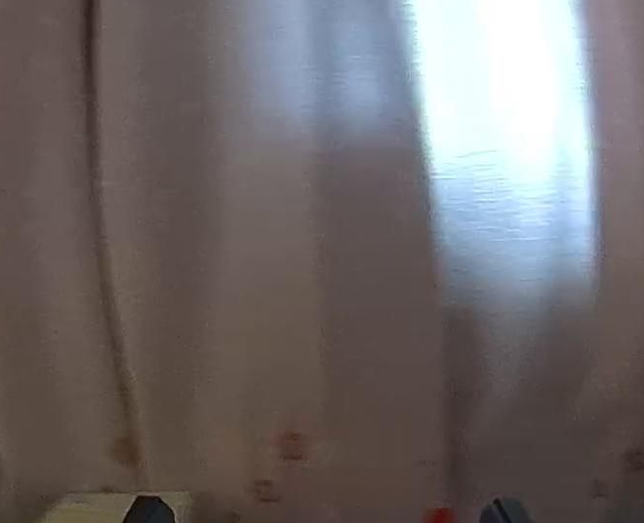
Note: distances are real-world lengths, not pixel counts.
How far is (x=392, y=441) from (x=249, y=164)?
17.1cm

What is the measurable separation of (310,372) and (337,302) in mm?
41

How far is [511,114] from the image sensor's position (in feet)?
1.06

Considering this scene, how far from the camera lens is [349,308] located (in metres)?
0.32

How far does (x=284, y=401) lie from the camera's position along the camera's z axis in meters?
0.33

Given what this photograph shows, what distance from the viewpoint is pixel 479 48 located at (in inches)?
12.83

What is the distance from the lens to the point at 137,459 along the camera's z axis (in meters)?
0.35

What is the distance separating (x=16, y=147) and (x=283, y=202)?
162 mm

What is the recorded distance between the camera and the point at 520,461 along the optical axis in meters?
0.34

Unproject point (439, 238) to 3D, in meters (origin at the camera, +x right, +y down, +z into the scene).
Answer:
(0.063, -0.013, 0.322)

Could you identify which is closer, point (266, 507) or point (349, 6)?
point (349, 6)

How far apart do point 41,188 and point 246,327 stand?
14.5 centimetres

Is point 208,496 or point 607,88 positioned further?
point 208,496

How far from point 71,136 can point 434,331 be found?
233 millimetres

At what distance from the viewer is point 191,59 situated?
1.032 feet

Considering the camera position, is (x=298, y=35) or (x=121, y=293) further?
(x=121, y=293)

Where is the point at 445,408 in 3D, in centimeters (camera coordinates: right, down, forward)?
(7.1, 8.3, 32.9)

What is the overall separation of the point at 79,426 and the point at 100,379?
3.5 cm

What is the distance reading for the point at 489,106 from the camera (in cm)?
32.6

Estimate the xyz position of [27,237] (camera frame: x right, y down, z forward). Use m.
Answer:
(-0.171, -0.019, 0.321)

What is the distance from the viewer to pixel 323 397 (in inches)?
12.73
